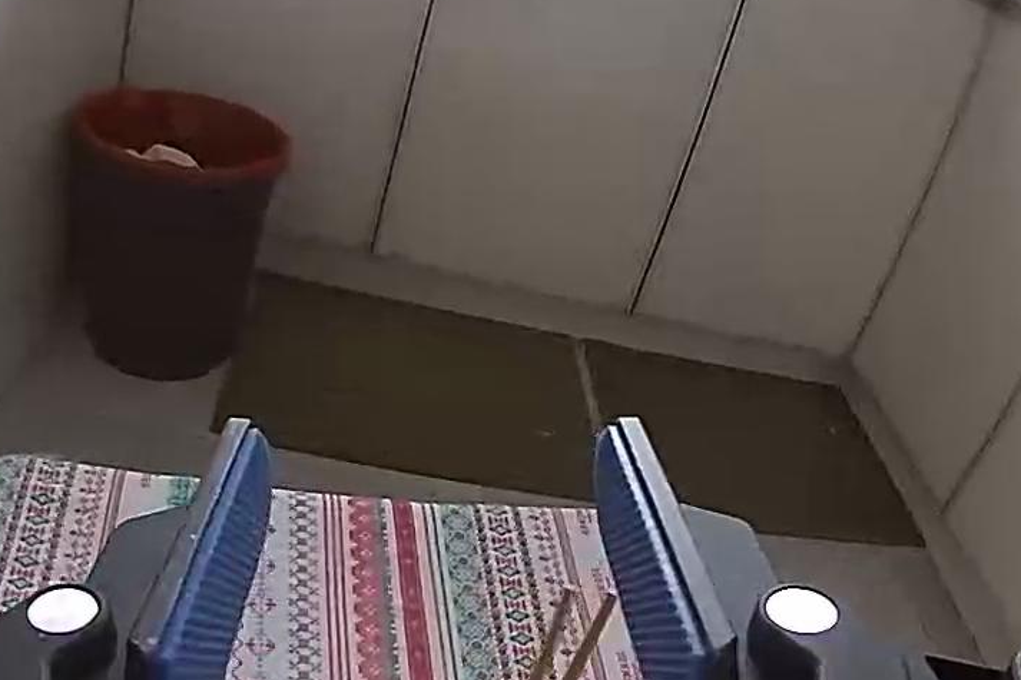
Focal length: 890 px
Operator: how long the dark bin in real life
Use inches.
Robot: Around 14.4 inches, longest side.
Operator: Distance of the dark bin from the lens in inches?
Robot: Somewhere near 37.9 inches.
